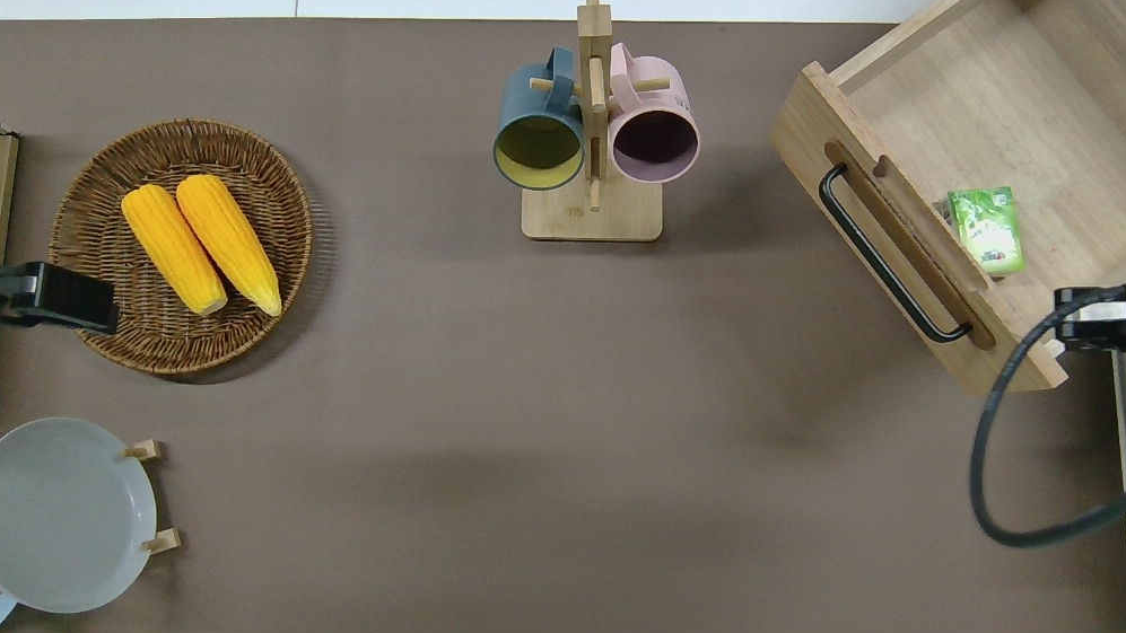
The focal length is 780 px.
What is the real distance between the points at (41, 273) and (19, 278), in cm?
1.1
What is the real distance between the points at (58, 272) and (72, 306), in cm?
2.2
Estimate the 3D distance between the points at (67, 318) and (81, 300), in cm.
2.9
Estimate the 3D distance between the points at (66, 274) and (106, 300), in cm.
3.5
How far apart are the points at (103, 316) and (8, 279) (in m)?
0.054
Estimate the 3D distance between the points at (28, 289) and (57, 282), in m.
0.015
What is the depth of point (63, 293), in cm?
45.2
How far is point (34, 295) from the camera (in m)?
0.430
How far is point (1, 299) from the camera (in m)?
0.437
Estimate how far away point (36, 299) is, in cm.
43.1
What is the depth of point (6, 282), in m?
0.432
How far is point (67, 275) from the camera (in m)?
0.449
